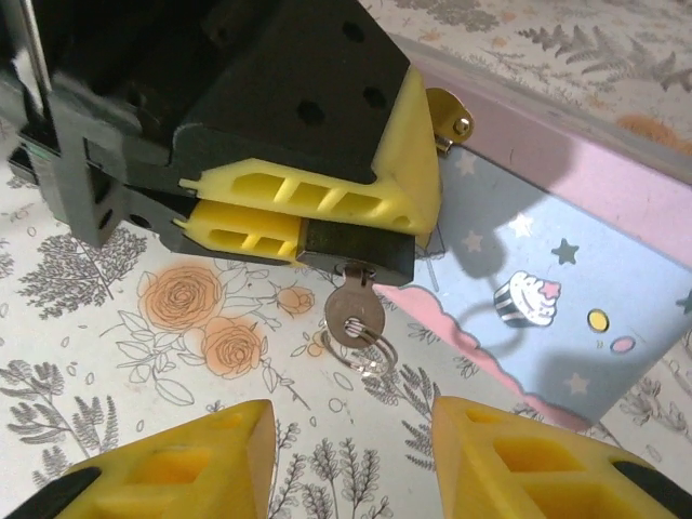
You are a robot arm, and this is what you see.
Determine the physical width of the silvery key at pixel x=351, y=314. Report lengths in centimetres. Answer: My estimate is 1.4 centimetres.
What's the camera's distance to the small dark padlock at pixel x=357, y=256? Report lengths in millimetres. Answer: Close to 105 millimetres.
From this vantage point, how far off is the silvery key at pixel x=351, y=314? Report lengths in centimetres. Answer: 10.6 centimetres or so.
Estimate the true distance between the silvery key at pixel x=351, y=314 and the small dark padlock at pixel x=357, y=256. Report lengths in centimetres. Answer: Straight line: 1.4 centimetres.
